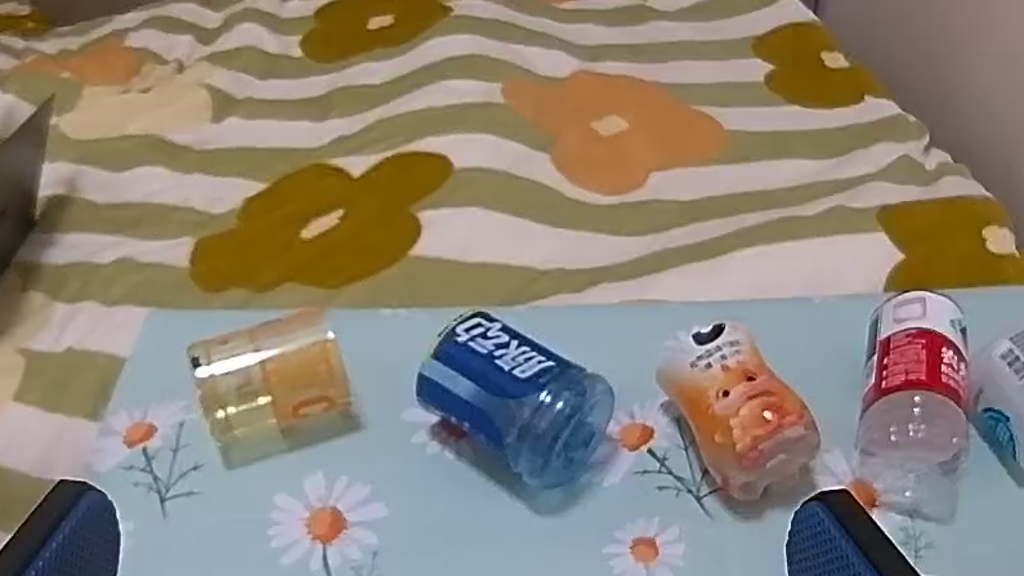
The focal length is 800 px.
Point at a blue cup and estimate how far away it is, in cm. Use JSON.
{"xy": [515, 403], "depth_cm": 37.9}
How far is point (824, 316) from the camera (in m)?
0.493
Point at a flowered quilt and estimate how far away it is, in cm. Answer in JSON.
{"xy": [399, 146], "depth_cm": 97.0}
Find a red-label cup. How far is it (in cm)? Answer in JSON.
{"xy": [915, 410], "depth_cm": 36.1}
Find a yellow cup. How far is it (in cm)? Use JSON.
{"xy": [277, 397], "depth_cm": 40.8}
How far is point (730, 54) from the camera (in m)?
1.177
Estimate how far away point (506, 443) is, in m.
0.380
